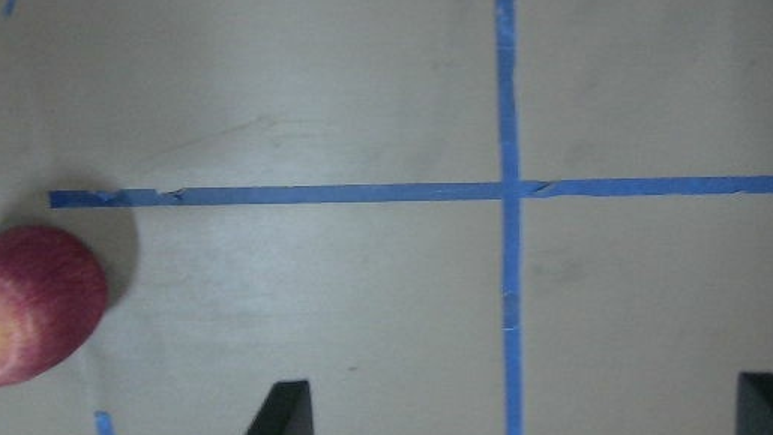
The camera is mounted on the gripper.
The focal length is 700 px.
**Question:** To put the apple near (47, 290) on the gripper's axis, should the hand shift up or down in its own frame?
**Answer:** Down.

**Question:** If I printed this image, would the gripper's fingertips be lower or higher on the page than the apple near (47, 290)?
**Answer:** Lower.

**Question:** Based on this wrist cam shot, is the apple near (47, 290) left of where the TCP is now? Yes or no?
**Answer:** Yes.

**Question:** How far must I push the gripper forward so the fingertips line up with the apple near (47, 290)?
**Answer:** Roughly 6.9 in.

